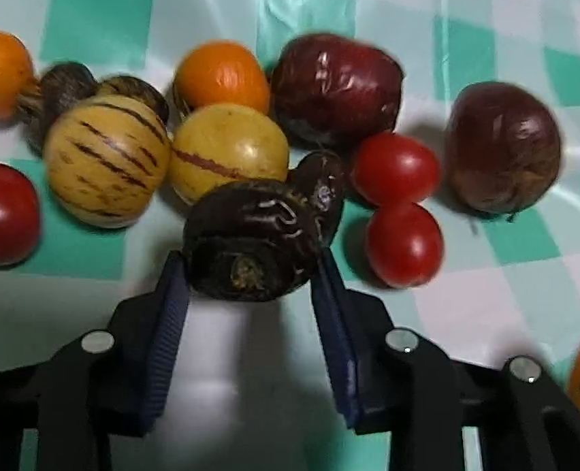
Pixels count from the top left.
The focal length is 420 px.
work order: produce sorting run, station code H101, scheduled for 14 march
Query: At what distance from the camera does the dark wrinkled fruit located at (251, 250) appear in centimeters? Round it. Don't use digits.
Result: Eleven centimetres
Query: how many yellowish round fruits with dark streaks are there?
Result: two
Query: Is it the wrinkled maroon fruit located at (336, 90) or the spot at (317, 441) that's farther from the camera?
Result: The wrinkled maroon fruit located at (336, 90)
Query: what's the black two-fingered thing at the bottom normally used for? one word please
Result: gripping
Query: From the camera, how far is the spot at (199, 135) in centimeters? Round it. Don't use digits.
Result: Fourteen centimetres
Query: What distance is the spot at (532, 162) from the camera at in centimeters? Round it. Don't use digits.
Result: Seventeen centimetres
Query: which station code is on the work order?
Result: the station code is H101.
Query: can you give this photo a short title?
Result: gripper reaching for mixed produce
